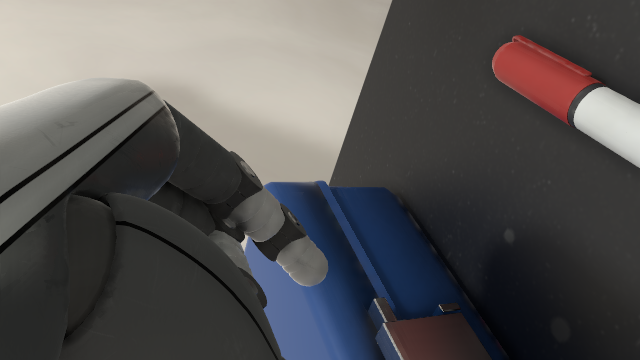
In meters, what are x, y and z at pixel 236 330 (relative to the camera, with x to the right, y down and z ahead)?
(-0.014, 0.025, 0.091)

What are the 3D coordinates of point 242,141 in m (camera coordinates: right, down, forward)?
(-0.102, -0.051, 0.725)

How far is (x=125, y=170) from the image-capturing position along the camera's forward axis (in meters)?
0.100

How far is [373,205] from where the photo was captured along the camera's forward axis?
0.297m

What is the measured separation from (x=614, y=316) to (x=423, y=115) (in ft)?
0.468

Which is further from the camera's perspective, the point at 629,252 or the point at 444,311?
the point at 444,311

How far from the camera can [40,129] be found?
8.6 centimetres

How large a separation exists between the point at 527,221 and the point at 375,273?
0.229 feet

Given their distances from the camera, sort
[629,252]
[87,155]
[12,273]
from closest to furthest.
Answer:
1. [12,273]
2. [87,155]
3. [629,252]

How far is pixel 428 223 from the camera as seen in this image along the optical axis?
0.976ft

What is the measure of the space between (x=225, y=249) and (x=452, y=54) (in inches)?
6.82

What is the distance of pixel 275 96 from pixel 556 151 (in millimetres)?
663

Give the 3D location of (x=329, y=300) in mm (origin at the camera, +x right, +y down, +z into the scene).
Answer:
(4, 50, 229)

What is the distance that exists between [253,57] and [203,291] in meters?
0.893

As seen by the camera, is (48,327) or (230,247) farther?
(230,247)

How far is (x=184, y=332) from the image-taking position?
0.277 feet

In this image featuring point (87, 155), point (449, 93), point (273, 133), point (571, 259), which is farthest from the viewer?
point (273, 133)

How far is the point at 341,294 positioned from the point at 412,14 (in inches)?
6.59

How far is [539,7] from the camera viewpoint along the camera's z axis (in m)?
0.228

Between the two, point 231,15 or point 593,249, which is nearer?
point 593,249

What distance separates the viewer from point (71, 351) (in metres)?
0.080

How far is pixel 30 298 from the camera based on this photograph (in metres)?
0.066

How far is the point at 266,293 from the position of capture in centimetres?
28.1
